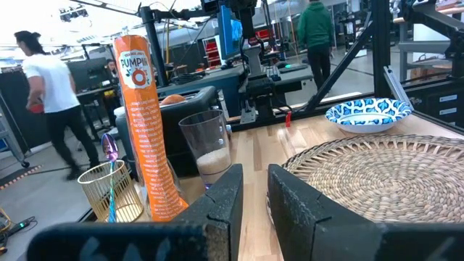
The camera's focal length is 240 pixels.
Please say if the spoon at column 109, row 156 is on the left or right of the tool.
Left.
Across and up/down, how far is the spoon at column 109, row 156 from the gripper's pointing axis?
25.0 cm left; 14.1 cm down.
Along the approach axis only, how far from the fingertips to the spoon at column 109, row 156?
30.8 cm.
